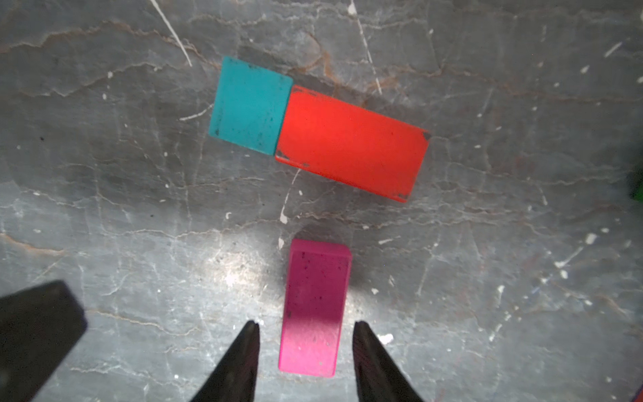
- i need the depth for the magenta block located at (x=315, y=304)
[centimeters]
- It's about 10.3 centimeters away.
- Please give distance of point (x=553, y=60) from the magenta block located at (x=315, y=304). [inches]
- Just about 5.7 inches.
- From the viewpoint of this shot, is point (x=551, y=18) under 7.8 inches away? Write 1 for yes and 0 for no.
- 1
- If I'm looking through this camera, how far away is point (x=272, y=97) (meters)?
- Maybe 0.090 meters.
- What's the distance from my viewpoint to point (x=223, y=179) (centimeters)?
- The camera is 10.9 centimeters from point (x=223, y=179).
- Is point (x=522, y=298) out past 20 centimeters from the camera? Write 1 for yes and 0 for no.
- 0
